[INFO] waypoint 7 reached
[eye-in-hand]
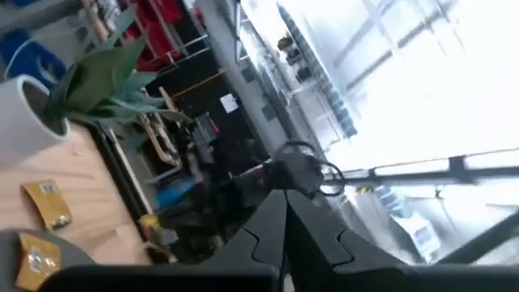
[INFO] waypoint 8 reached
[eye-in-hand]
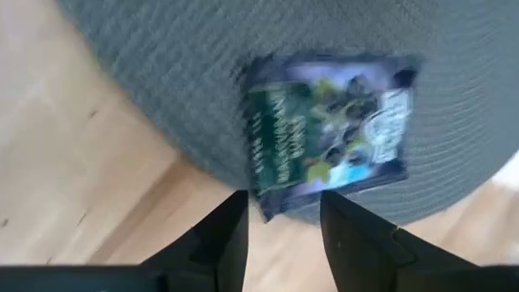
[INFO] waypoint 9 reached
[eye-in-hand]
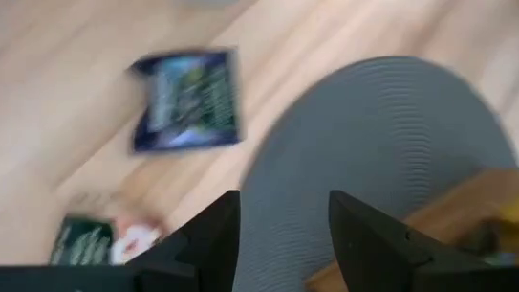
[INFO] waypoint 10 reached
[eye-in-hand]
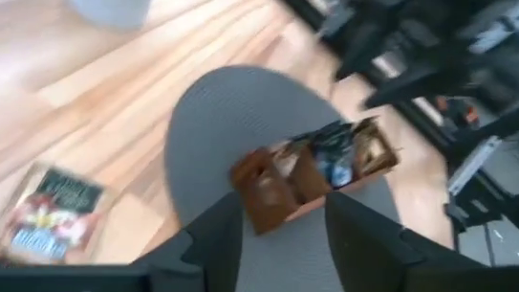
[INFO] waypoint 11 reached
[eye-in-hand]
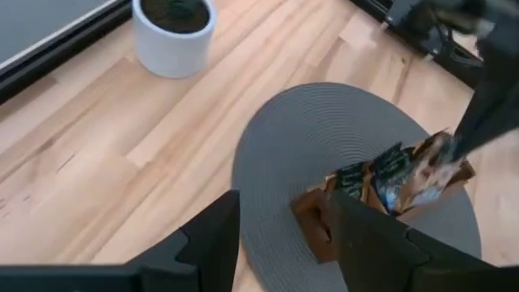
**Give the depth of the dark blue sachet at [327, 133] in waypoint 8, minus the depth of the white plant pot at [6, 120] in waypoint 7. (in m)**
-0.237

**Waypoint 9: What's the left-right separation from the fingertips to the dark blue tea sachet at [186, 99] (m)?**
left by 0.056

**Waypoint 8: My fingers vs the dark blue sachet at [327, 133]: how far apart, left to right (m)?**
right by 0.017

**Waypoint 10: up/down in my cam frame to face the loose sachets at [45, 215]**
down

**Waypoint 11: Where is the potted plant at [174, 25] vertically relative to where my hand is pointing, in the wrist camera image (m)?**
up by 0.071

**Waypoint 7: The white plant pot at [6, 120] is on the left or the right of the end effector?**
left

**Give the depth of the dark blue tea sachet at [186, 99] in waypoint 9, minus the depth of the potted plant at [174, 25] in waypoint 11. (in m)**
-0.154

